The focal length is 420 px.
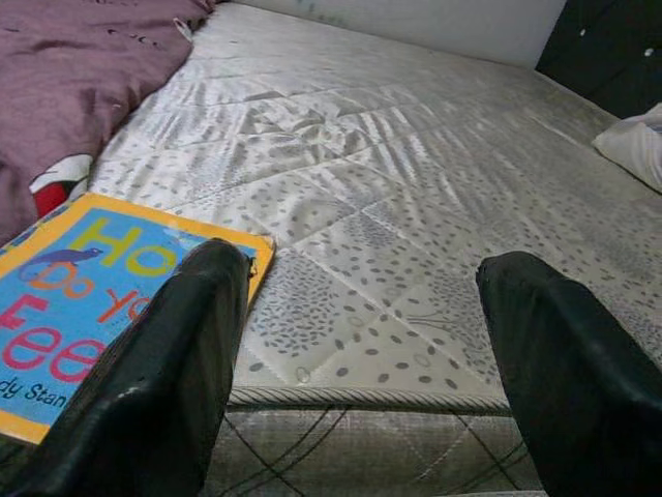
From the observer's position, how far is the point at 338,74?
849 millimetres

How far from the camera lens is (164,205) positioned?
367 millimetres

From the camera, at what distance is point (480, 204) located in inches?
19.87

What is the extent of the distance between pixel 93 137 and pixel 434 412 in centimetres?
38.0

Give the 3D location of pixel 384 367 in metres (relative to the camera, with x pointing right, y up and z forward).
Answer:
(0.033, -0.081, 0.275)

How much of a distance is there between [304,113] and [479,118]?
1.295 ft

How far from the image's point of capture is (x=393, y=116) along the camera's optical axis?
27.86 inches

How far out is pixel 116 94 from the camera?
0.459 metres

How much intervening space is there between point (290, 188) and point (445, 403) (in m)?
0.259

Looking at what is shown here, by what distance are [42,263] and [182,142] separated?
234 millimetres

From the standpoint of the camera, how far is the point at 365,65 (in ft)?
3.175

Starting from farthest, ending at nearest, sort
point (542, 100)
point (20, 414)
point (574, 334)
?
point (542, 100)
point (20, 414)
point (574, 334)

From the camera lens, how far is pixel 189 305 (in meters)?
0.067

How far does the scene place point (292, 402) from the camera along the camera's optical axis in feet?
0.797

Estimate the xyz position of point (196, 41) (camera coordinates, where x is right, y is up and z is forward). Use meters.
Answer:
(-0.269, 0.391, 0.809)

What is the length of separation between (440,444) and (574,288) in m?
0.218

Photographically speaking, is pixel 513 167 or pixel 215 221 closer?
pixel 215 221

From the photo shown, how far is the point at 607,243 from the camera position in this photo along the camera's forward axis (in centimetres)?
50.2

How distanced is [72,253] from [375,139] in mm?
427

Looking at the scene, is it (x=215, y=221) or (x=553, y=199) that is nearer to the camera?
(x=215, y=221)

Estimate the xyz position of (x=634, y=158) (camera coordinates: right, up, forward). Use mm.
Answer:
(548, 154, 763)

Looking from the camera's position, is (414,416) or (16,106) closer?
(414,416)

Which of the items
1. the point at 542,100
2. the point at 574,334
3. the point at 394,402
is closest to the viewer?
the point at 574,334
